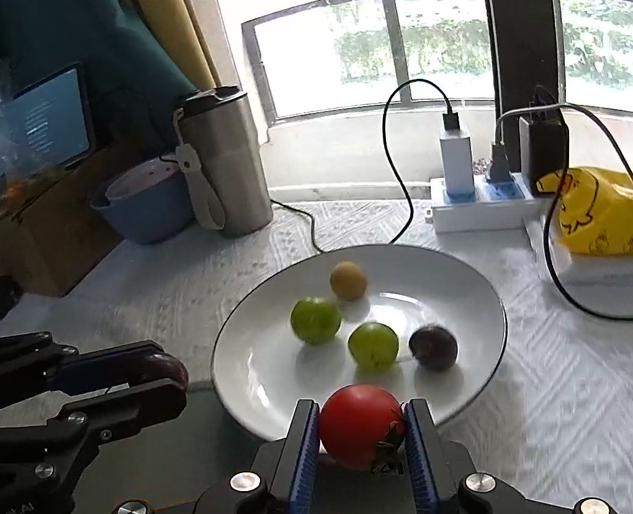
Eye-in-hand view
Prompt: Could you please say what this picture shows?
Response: It shows a black gripper holding a red tomato by a plate of small round produce on a table near a window.

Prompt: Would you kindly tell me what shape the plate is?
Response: The plate is round.

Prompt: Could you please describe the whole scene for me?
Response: A gripper holds a red tomato at the near edge of a white plate, which has four small round items on it: two green, one yellow-brown and one dark. The plate is on a table with a pale textured covering, and a metal tumbler, blue bowls, a power strip with chargers and a yellow bag are behind it. A window lets in daylight at the back, and part of another black mechanical arm shows on the left.

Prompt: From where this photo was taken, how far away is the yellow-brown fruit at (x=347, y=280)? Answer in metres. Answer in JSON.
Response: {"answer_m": 0.274}

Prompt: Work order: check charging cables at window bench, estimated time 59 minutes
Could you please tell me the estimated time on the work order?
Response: 59 minutes

